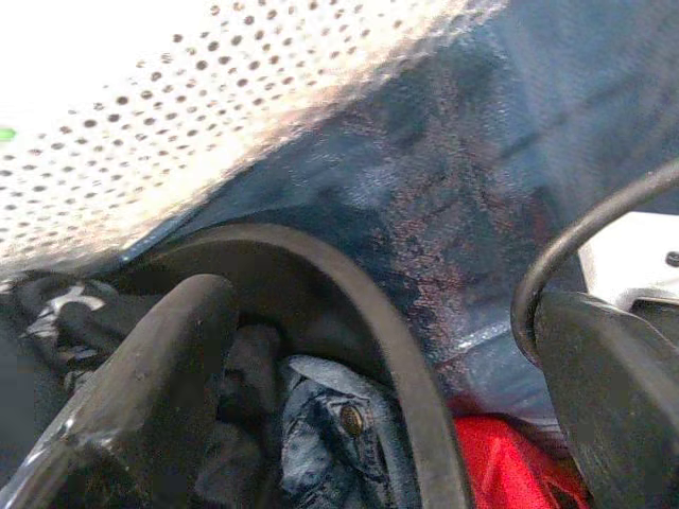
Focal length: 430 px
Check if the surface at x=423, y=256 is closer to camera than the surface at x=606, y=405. No
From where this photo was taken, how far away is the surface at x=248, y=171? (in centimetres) 21.6
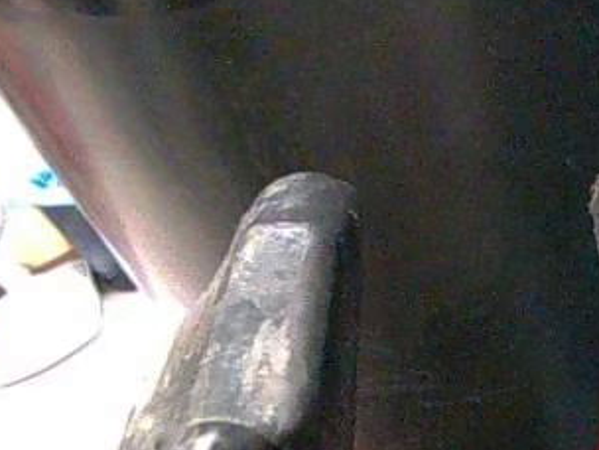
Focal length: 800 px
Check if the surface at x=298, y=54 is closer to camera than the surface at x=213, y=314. No
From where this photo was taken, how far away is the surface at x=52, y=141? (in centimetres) 25.7
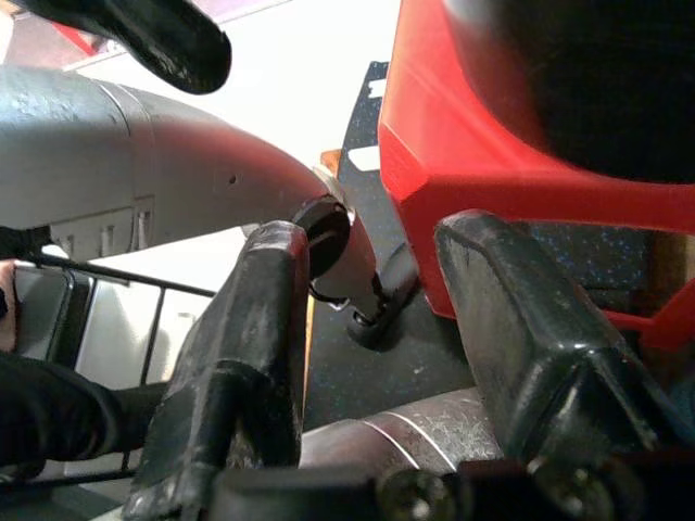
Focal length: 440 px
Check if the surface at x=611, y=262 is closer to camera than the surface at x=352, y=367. Yes
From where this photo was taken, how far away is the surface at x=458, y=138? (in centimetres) 28.0
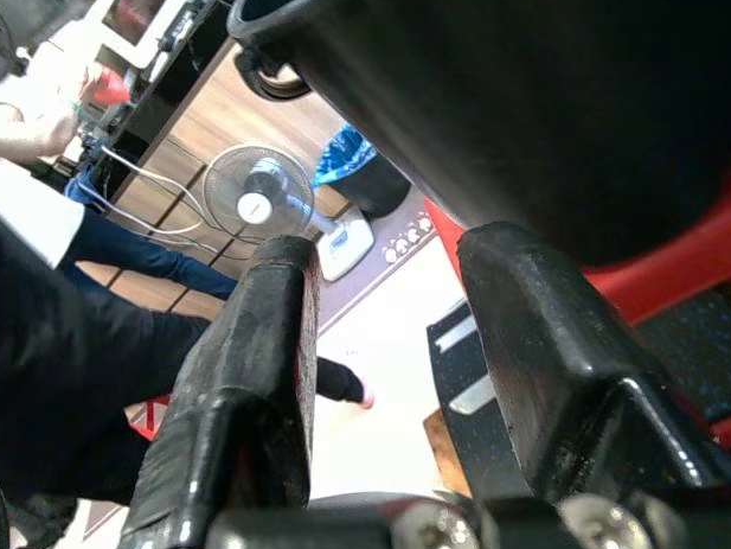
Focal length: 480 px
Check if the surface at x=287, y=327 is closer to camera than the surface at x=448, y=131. Yes
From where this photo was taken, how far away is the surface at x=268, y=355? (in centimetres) 6.1
